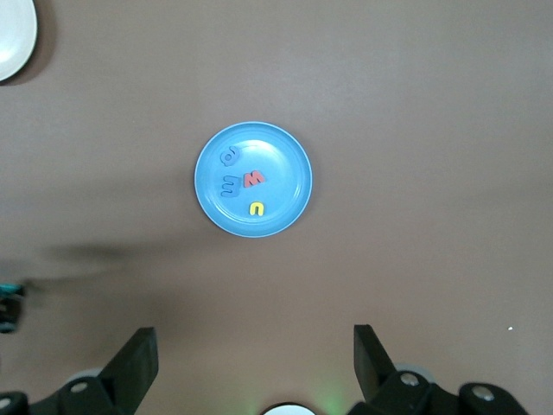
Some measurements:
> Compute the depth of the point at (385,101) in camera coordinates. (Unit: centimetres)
57.1 cm
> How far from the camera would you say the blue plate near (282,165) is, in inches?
22.8 in
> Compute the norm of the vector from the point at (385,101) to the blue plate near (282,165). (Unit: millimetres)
209 mm
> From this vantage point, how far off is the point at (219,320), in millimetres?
644 mm
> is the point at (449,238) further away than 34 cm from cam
yes
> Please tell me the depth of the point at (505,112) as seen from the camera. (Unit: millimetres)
591 mm
